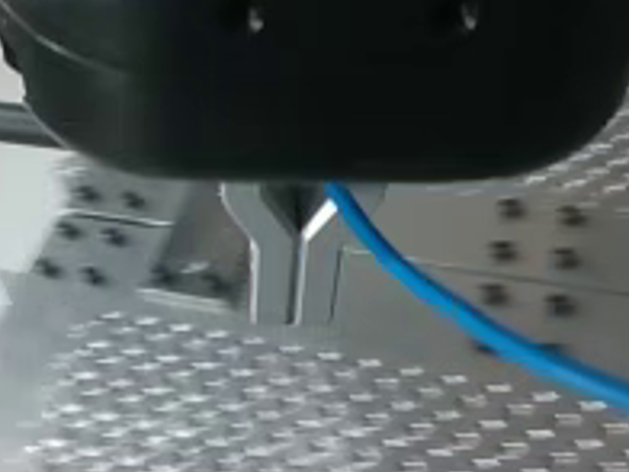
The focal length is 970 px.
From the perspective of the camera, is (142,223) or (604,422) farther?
(142,223)

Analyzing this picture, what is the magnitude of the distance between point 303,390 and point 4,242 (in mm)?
1239

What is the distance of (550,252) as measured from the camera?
1.673ft

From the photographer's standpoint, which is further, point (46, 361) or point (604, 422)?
point (46, 361)

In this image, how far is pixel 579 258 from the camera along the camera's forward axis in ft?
1.661

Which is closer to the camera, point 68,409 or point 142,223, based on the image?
point 68,409

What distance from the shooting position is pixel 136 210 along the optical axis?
0.560 metres

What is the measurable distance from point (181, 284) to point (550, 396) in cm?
19.3

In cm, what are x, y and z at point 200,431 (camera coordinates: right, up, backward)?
(-5.4, -9.3, -45.7)

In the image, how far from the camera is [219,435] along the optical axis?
45.5cm

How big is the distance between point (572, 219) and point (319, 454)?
0.612 ft

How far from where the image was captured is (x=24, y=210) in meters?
1.640

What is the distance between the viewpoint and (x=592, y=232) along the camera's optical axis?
51.8 cm

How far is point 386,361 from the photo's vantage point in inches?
18.69

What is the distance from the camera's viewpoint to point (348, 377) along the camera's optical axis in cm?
47.3

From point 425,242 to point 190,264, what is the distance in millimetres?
125

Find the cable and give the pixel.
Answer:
(560,374)

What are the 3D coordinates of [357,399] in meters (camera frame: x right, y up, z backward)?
(0.020, -0.077, -0.463)
